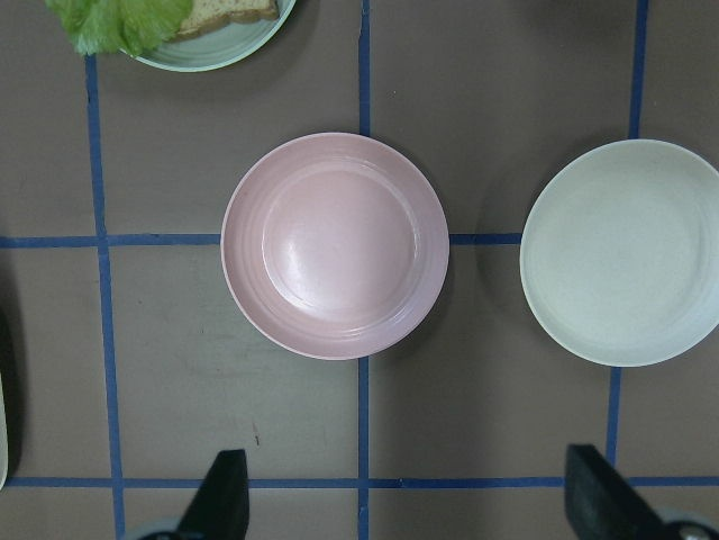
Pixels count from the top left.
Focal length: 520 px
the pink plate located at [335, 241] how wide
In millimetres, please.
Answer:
About 202 millimetres.
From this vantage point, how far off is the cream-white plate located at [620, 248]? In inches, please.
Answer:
About 19 inches.
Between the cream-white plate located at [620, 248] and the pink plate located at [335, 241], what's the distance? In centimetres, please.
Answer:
About 26 centimetres.
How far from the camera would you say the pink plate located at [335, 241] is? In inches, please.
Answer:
About 19 inches.
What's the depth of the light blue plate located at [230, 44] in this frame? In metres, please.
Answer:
About 0.45 metres.
